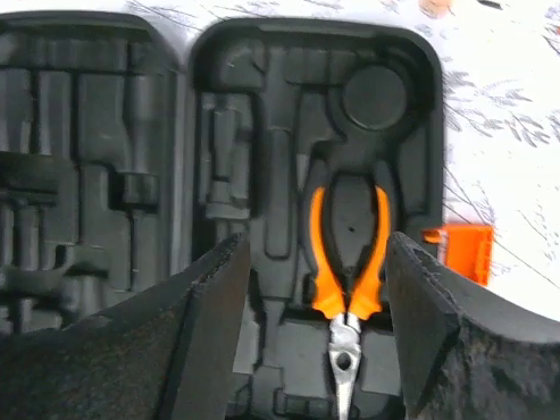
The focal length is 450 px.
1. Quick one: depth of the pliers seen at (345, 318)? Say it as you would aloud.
twenty-six centimetres
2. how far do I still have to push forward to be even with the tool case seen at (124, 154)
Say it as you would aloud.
eleven centimetres
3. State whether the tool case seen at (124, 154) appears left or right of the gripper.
left
